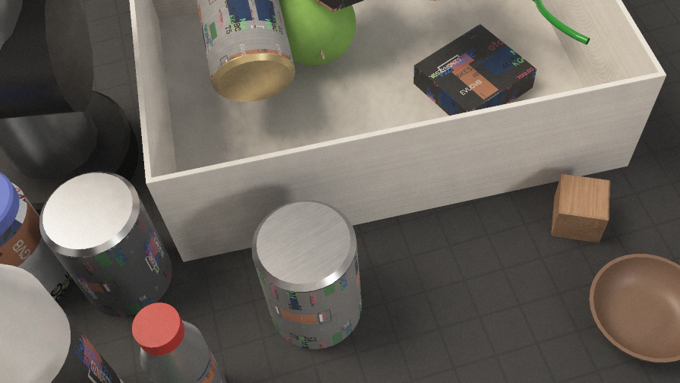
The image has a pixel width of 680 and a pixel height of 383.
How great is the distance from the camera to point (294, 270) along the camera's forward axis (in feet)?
1.751

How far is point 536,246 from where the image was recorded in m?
0.657

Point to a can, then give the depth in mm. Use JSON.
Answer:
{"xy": [107, 242], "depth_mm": 556}

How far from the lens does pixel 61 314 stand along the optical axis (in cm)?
46.8

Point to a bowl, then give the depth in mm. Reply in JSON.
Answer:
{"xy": [639, 306], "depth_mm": 617}

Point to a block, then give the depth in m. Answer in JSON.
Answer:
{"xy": [580, 208], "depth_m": 0.629}

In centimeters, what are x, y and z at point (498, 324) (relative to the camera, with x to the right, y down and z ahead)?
(12.6, 10.6, 62.0)

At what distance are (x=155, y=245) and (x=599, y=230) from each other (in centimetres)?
35.7

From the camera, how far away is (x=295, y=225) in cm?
55.3

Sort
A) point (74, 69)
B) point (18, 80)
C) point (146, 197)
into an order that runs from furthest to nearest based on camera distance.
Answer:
point (146, 197)
point (74, 69)
point (18, 80)

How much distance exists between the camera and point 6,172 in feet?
2.261

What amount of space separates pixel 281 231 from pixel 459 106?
0.790 feet

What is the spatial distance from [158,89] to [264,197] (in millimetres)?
176

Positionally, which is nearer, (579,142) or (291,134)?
(579,142)

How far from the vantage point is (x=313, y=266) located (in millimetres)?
535

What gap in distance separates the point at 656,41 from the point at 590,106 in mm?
221

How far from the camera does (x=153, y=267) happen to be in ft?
2.018

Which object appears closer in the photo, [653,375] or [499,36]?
[653,375]

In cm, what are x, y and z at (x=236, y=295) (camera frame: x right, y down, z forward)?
(-8.6, 8.7, 64.8)

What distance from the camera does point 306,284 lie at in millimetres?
528
